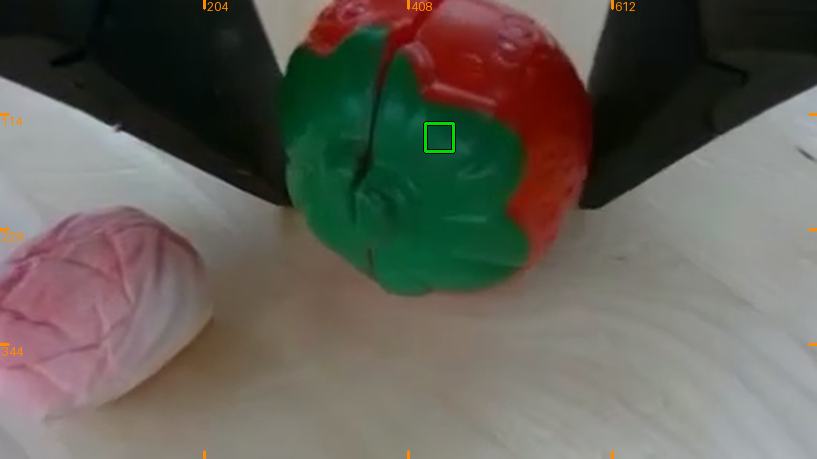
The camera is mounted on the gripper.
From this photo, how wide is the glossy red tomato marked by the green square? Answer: The glossy red tomato marked by the green square: about 4.0 cm.
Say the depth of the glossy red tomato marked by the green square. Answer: The glossy red tomato marked by the green square sits about 7.1 cm away.
